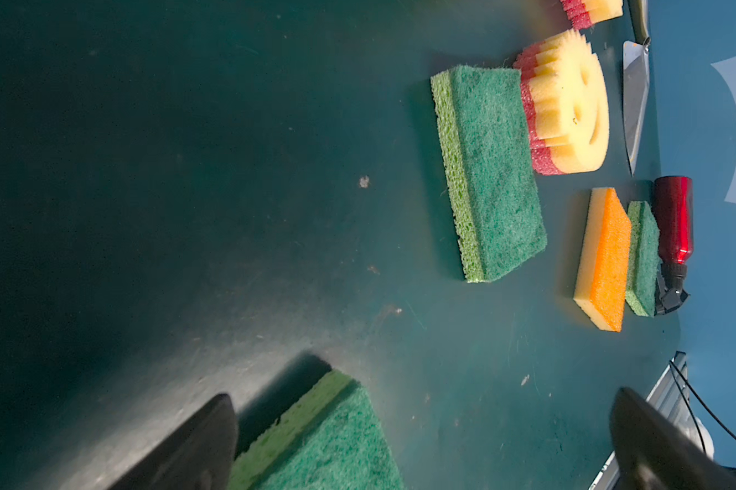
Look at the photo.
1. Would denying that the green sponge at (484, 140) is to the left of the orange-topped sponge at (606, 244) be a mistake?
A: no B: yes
B
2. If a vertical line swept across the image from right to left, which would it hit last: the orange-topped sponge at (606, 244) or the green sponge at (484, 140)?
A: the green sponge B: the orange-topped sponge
A
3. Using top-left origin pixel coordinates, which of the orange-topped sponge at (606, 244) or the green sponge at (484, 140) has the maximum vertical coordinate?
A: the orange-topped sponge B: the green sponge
A
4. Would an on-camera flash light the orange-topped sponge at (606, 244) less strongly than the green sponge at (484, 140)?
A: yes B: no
A
